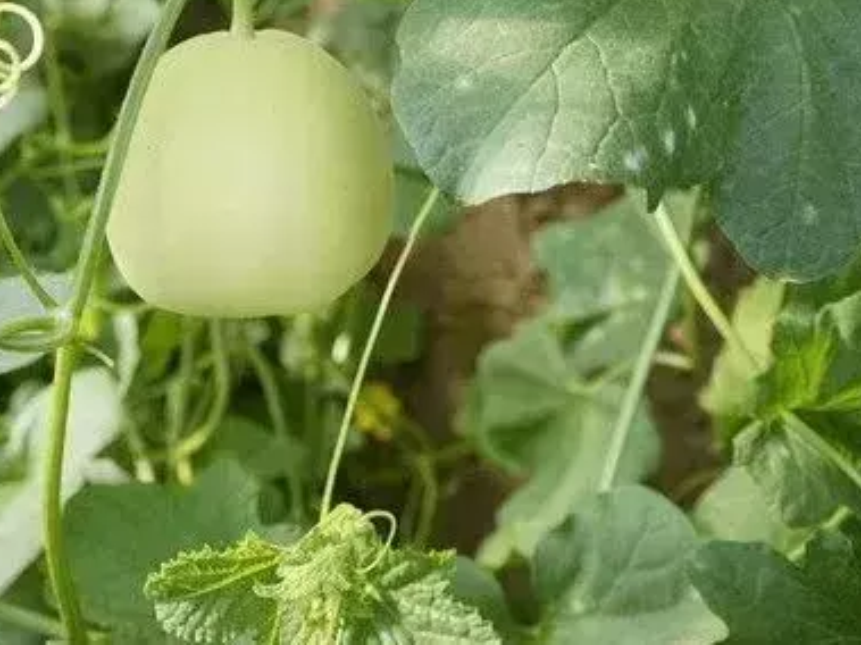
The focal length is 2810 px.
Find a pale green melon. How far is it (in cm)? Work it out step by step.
Pixel: (251, 180)
Opposite edges: (187, 312), (316, 46)
Span in the image = √((316 - 187)² + (312 - 46)²) = 296 px
Actual span ≈ 10.8 cm
Depth = focal length · actual span / span in the image = 2810 · 10.8 / 296 = 102.5 cm
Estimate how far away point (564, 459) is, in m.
1.555
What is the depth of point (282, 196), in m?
1.018
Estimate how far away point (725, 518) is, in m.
1.364
